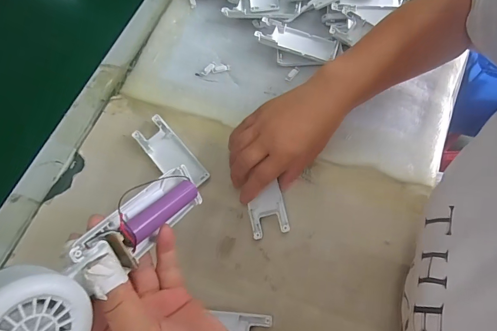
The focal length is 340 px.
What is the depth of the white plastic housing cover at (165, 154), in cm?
39.5
